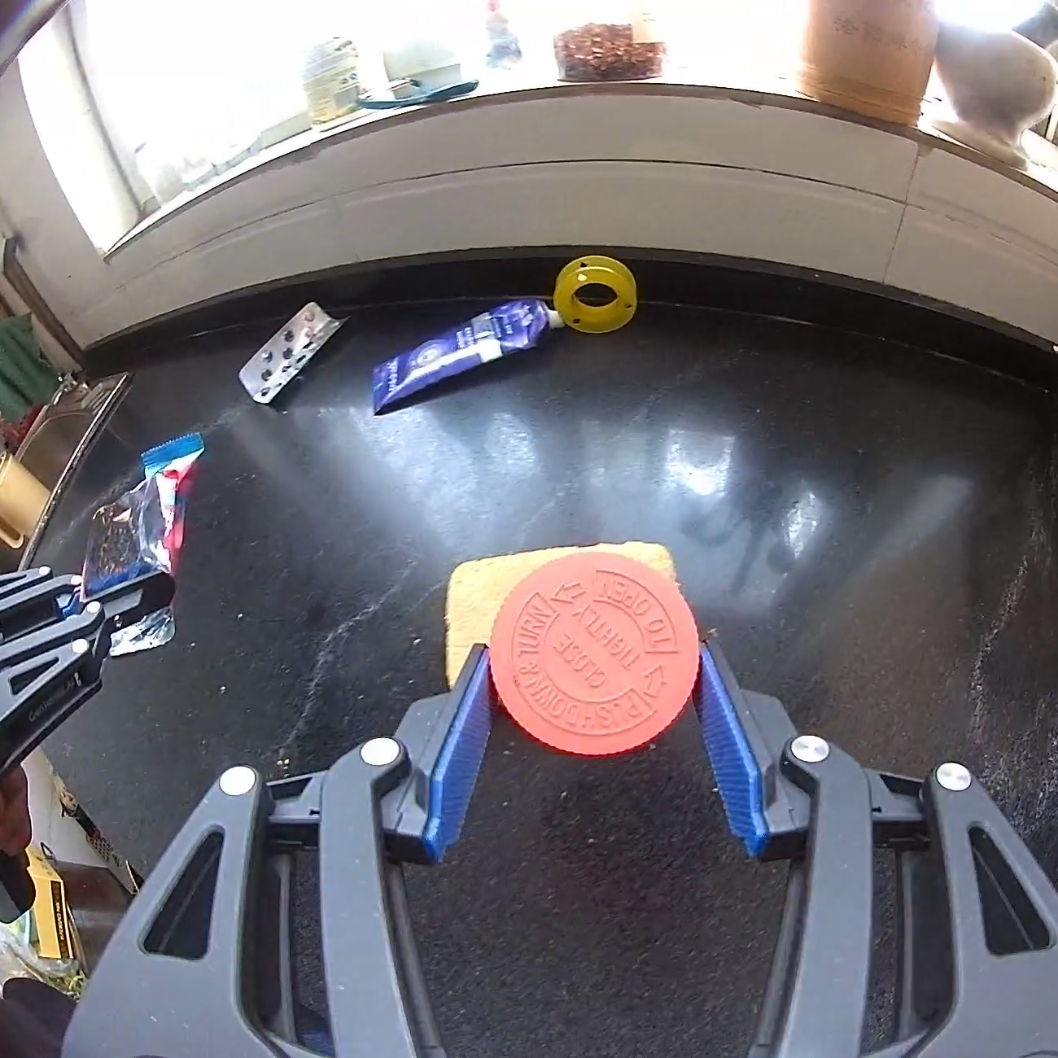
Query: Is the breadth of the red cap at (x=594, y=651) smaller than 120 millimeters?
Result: Yes
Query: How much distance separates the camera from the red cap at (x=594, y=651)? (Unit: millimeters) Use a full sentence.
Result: In camera coordinates, the red cap at (x=594, y=651) has a depth of 112 millimeters.
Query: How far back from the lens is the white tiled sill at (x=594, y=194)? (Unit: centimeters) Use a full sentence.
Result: From the lens, the white tiled sill at (x=594, y=194) is about 29.8 centimeters away.
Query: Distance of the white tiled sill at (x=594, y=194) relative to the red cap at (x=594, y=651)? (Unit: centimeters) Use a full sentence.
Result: The segment joining the red cap at (x=594, y=651) and the white tiled sill at (x=594, y=194) has a length of 32.7 centimeters.
